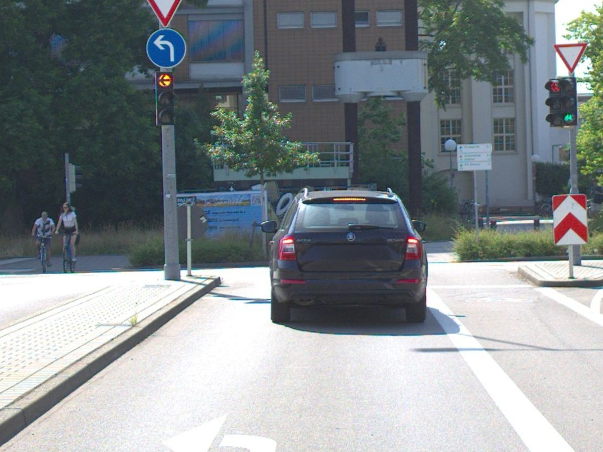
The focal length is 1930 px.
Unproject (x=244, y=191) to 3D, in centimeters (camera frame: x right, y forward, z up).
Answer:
(-197, 6680, 121)

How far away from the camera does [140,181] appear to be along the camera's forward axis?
75.0m

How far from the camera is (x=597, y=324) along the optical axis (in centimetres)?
2099

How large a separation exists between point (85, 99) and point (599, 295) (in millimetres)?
44113

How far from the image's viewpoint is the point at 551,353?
56.7ft

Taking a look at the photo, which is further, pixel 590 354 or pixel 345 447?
pixel 590 354

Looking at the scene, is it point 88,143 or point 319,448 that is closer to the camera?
point 319,448

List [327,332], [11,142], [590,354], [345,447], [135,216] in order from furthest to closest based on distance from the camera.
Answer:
1. [135,216]
2. [11,142]
3. [327,332]
4. [590,354]
5. [345,447]

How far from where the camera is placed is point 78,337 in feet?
57.6

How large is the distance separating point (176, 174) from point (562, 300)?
2000 inches

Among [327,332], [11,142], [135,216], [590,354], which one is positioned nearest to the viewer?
[590,354]

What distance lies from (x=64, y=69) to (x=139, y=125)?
3333mm

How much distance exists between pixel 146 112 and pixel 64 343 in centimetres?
5404

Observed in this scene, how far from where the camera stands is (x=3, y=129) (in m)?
66.8

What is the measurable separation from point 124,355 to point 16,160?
2039 inches

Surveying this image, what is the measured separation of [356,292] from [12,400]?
27.4 feet

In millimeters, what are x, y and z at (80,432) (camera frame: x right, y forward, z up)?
(-1341, 11731, -1242)

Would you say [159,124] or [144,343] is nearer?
[144,343]

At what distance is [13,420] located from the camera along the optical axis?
37.7 ft

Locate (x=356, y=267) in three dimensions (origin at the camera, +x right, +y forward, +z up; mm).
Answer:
(578, 20517, -439)

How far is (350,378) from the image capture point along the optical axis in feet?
49.1

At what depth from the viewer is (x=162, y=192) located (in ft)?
245

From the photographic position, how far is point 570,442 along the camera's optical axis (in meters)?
11.3
